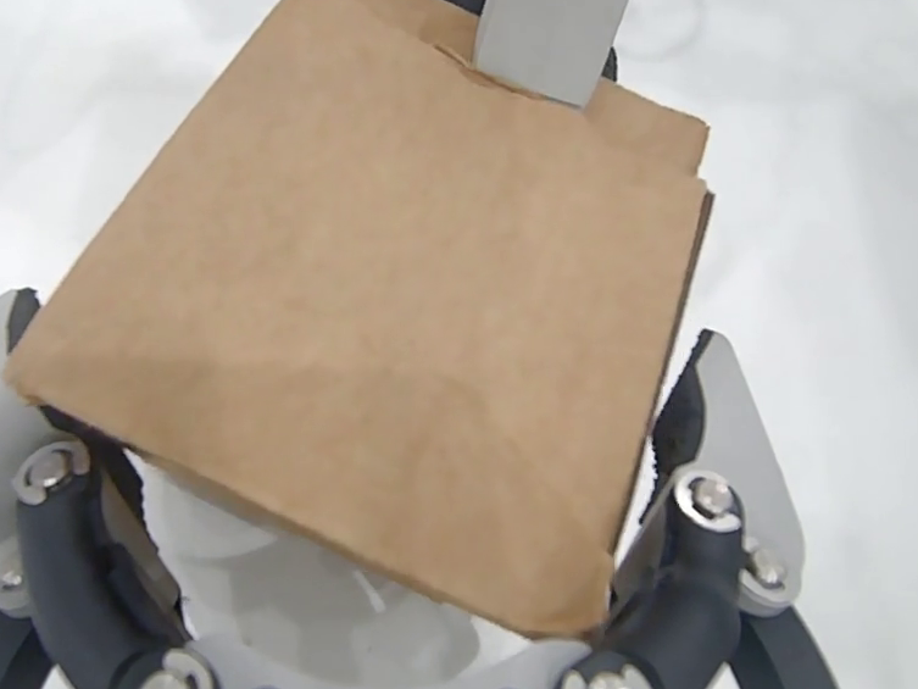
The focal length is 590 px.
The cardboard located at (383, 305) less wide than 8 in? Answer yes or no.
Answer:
yes
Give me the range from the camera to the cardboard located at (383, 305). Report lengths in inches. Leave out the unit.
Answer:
3.5
